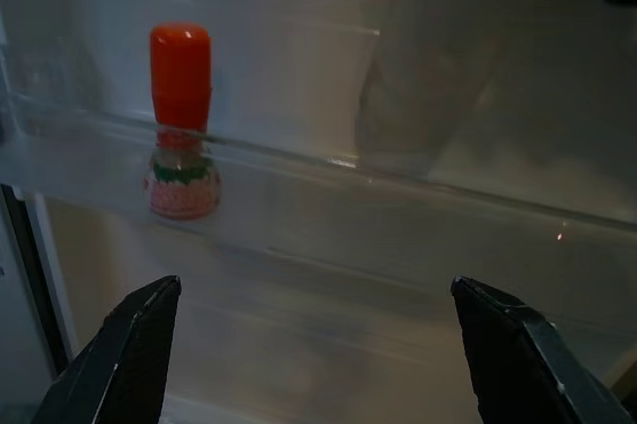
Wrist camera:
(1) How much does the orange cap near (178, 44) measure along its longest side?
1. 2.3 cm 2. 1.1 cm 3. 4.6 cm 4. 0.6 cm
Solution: 3
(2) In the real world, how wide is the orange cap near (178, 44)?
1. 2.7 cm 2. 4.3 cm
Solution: 1
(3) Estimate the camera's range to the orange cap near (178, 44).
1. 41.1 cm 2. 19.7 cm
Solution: 2
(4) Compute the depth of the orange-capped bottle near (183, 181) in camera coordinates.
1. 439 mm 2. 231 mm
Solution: 2
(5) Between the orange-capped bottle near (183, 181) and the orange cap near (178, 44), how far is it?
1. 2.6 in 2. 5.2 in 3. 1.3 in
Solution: 1
